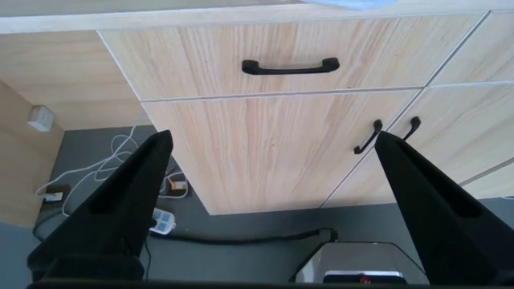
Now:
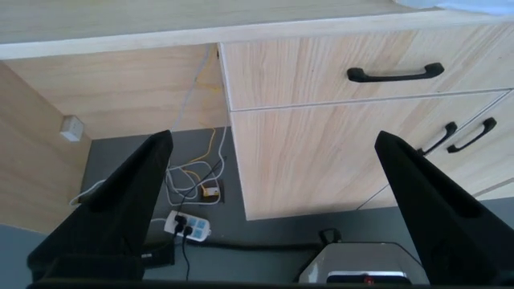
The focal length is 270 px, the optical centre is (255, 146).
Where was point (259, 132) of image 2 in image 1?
[179, 123]
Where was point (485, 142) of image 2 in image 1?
[422, 141]
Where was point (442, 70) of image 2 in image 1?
[338, 65]
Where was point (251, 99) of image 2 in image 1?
[155, 90]
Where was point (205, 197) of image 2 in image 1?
[172, 190]
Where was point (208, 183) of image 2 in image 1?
[176, 177]
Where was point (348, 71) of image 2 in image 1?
[242, 63]
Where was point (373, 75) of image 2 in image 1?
[270, 67]
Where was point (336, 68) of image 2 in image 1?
[229, 60]
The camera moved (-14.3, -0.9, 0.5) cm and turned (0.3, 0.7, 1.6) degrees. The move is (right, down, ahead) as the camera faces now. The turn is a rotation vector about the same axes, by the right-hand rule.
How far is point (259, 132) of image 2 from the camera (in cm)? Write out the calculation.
In image 1: (179, 123)
Lens distortion: small
With the camera's turn undone = (179, 123) rotated by (-0.3, -0.7, -1.6) degrees = (175, 127)
Parallax in x = 175 − 259 = -84 px
Pixels from centre = 175 − 255 = -80 px
Depth = (focal length × move right − pixels from centre × move ahead) ÷ parallax = (270 × (-14.3) − (-80) × 0.5) ÷ (-84) = (-3861 − (-40)) ÷ (-84) = -3821 ÷ (-84) = 45.5 cm
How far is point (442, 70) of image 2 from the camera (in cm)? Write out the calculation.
In image 1: (338, 65)
Lens distortion: small
With the camera's turn undone = (338, 65) rotated by (-0.3, -0.7, -1.6) degrees = (332, 65)
Parallax in x = 332 − 442 = -110 px
Pixels from centre = 332 − 255 = 77 px
Depth = (focal length × move right − pixels from centre × move ahead) ÷ parallax = (270 × (-14.3) − 77 × 0.5) ÷ (-110) = (-3861 − 38.5) ÷ (-110) = -3899.5 ÷ (-110) = 35.5 cm
